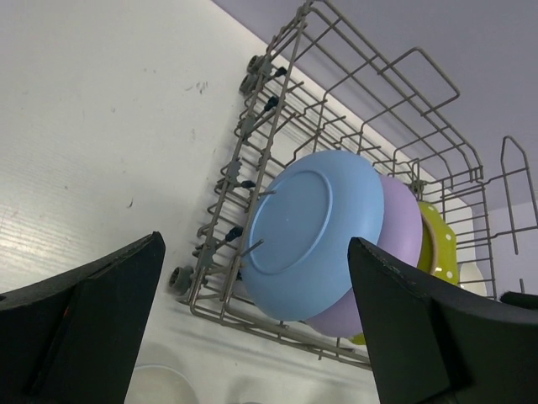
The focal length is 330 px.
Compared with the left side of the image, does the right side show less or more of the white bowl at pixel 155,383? less
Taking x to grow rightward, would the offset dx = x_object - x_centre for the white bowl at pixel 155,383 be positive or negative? negative
